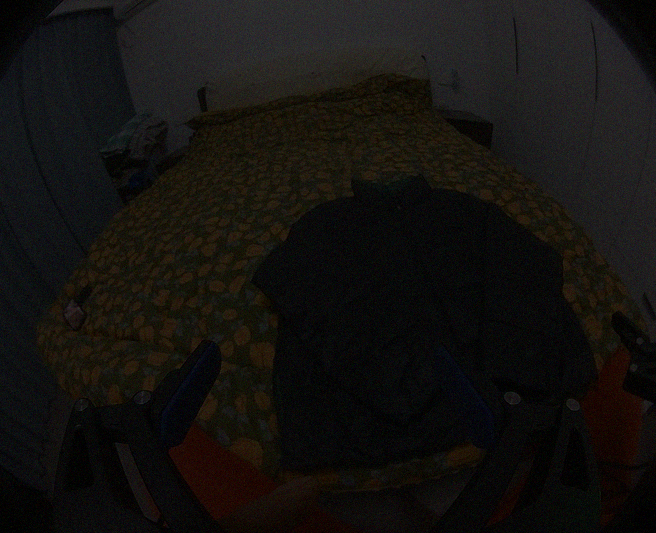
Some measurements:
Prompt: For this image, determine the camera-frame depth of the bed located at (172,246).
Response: 25.3 in

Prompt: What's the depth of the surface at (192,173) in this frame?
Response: 44.1 in

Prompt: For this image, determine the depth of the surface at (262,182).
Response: 34.7 in

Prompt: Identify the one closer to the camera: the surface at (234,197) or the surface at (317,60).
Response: the surface at (234,197)

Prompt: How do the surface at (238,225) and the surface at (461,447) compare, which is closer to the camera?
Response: the surface at (461,447)

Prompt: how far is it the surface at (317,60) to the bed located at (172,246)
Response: 61.9 in

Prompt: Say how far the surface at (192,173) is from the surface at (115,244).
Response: 22.7 in

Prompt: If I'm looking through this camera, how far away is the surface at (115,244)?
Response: 28.6 in

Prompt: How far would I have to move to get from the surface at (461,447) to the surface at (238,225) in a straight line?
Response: 26.9 in

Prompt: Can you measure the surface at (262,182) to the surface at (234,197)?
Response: 5.3 in

